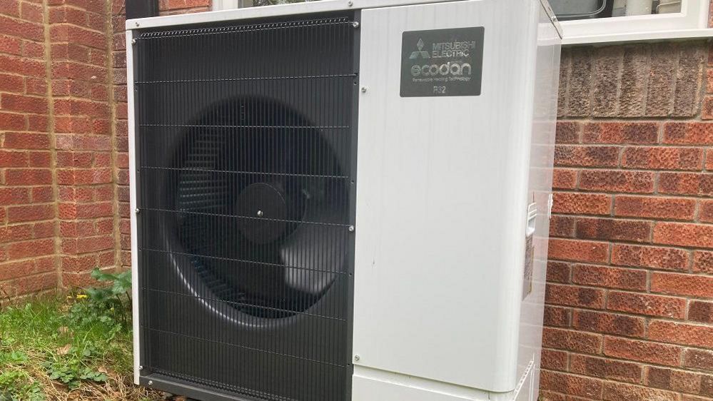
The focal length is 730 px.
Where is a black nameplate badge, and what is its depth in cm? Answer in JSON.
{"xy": [442, 62], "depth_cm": 160.6}
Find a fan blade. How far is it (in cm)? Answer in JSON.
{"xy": [313, 257], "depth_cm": 178.1}
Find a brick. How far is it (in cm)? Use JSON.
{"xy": [654, 207], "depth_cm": 215.8}
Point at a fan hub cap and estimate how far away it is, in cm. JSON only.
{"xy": [264, 212], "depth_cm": 180.1}
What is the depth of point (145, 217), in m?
1.959
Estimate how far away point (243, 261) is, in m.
1.853
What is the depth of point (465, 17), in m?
1.579
